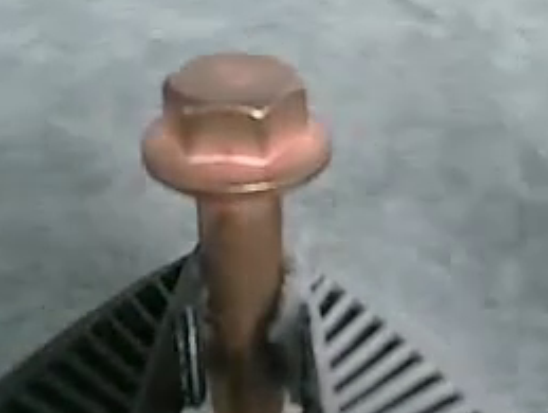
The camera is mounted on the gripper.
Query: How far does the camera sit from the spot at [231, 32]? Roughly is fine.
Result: 10 inches
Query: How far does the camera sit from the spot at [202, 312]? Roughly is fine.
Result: 5 inches
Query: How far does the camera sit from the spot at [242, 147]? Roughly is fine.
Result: 4 inches
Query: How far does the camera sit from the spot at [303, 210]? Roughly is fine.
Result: 9 inches
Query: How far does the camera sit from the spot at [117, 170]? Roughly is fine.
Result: 9 inches
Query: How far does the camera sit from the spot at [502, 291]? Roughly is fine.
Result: 8 inches
